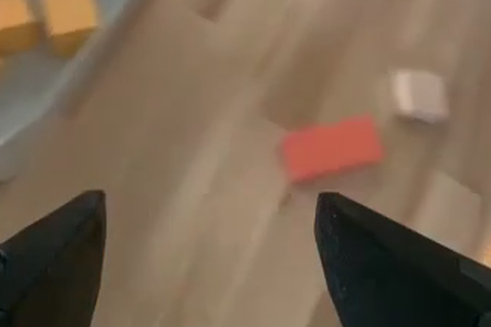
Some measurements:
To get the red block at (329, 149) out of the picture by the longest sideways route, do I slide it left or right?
left
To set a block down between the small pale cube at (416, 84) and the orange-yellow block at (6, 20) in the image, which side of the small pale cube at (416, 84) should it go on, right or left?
left
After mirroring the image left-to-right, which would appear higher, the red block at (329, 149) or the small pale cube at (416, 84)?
the small pale cube
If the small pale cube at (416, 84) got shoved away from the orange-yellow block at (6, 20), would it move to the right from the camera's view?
yes
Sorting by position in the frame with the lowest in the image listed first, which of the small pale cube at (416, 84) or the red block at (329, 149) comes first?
the red block
